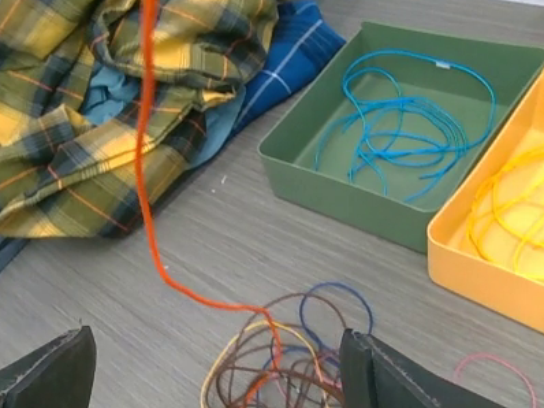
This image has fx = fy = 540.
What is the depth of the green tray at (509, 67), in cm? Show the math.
True size ~ 20.9 cm
Opposite edges: (330, 217), (446, 35)
Size in the image = sqrt((446 - 330)**2 + (217 - 35)**2) = 216 px
Depth = focal length * true size / size in the image = 540 * 20.9 / 216 = 52.2 cm
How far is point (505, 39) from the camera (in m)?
0.570
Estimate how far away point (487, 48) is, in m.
0.483
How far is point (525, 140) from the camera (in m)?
0.483
